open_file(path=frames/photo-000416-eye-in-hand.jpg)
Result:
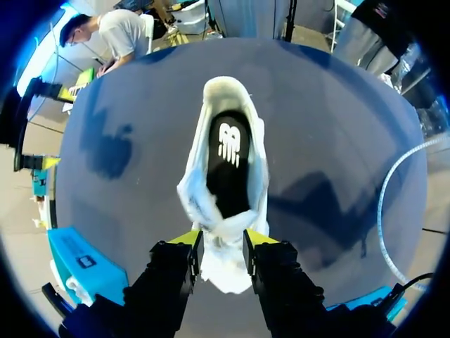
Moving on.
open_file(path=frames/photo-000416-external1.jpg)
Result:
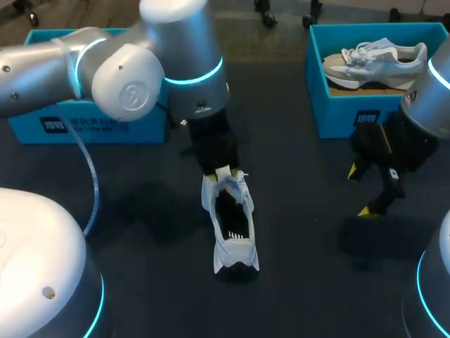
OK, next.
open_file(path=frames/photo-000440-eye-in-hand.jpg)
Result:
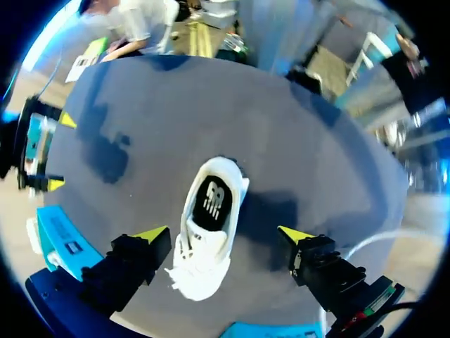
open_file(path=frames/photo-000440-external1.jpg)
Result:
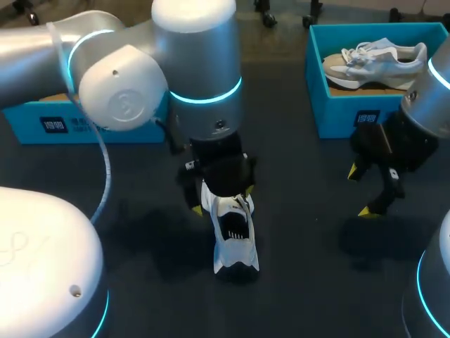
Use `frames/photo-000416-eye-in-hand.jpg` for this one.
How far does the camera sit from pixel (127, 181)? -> It's about 27.7 cm away.
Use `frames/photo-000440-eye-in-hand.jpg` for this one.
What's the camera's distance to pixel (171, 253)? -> Roughly 28.0 cm from the viewpoint.
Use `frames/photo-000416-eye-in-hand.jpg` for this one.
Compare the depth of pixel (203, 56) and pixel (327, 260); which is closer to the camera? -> I'd say pixel (327, 260).
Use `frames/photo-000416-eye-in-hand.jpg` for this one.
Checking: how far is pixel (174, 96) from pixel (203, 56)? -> Looks like 13.4 cm.
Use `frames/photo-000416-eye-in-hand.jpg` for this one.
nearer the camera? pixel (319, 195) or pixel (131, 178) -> The nearer one is pixel (319, 195).
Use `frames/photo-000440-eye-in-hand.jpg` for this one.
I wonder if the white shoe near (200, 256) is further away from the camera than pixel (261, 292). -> No
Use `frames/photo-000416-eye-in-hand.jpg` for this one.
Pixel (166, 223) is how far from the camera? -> Depth: 25.0 cm.
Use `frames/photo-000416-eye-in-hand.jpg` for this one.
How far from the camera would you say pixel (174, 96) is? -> It's roughly 27.9 cm from the lens.
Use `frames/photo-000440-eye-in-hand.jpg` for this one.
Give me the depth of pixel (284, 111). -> The camera is 29.1 cm from pixel (284, 111).
